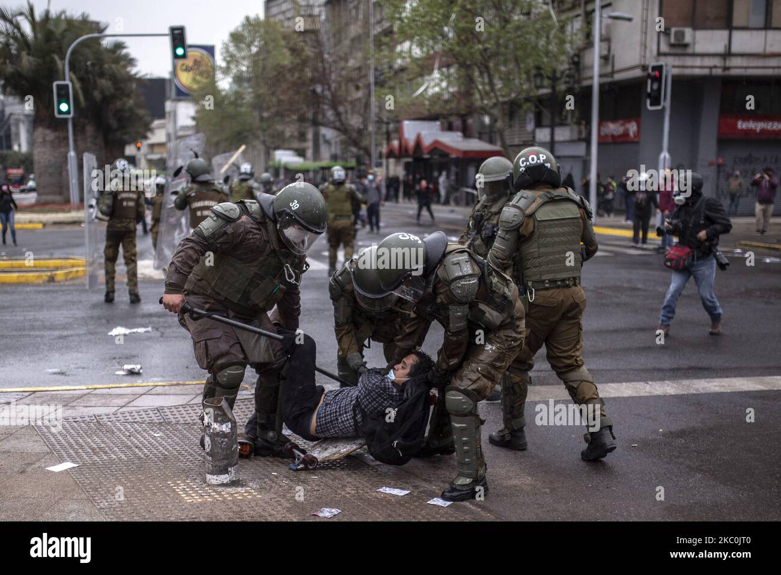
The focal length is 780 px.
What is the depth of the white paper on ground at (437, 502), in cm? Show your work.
Opposite edges: (429, 500), (451, 504)
Physical span ≈ 12.2 cm
Apparent span = sqrt((451 - 429)^2 + (504 - 500)^2) = 22 px
Distance from the camera = focal length * physical span / apparent span = 780 * 12.2 / 22 = 432.5 cm
